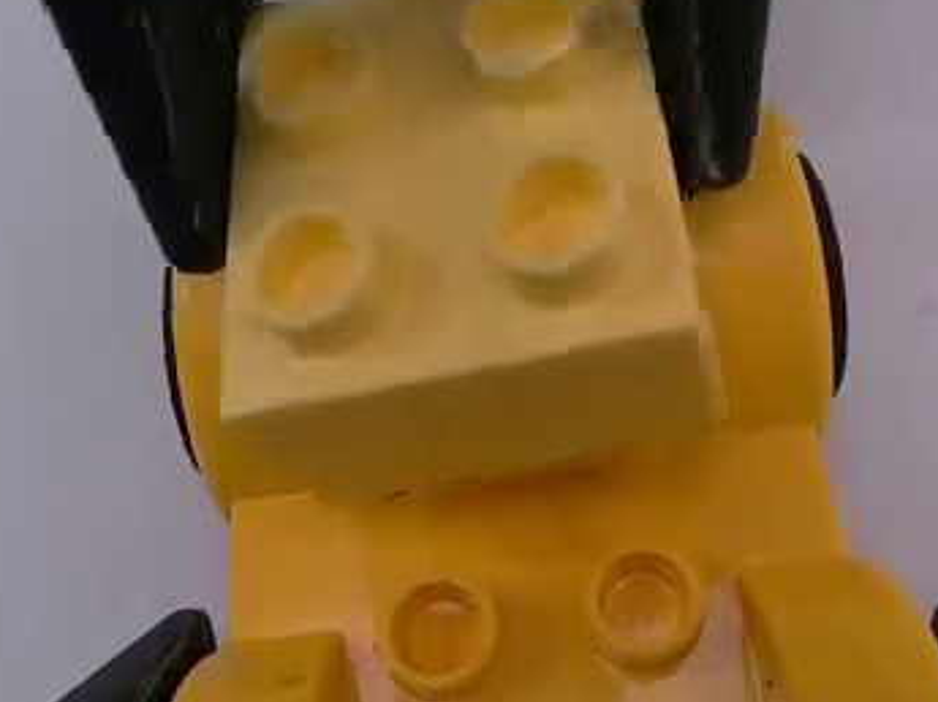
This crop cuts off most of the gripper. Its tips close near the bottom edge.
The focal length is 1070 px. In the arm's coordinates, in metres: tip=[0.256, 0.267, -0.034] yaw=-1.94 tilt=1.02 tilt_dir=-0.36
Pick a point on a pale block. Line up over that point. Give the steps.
Pale block: at (460, 227)
Spot straight below the gripper: (579, 670)
Error right in the picture ≈ -0.007 m
Error up in the picture ≈ 0.020 m
Picture right, in the arm's axes = (cos(yaw), sin(yaw)) = (cos(-1.94), sin(-1.94)) = (-0.361, -0.933)
Picture up, in the arm's axes = (-sin(yaw), cos(yaw)) = (0.933, -0.361)
Move = error right × picture right + error up × picture up = -0.007 × (-0.361, -0.933) + 0.020 × (0.933, -0.361) = (0.021, -0.001) m
New position = tip + move = (0.256, 0.267) + (0.021, -0.001) = (0.277, 0.266) m
Distance to move = √(0.021² + (-0.001)²) = 0.021 m
Lined up to begin with (within 0.02 m)? 0.021 ≥ 0.02, so no
